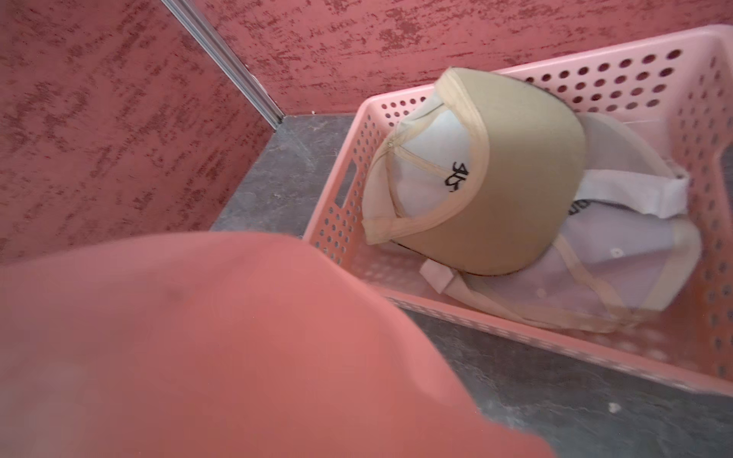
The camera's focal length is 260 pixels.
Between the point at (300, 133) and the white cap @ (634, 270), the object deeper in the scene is the point at (300, 133).
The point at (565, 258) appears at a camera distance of 232 millimetres.
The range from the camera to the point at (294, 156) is 552 millimetres.
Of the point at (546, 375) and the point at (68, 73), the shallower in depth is the point at (546, 375).
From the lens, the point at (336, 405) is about 71 millimetres away.
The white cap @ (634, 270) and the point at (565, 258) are 45 millimetres apart.
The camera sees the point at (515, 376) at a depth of 223 millimetres.
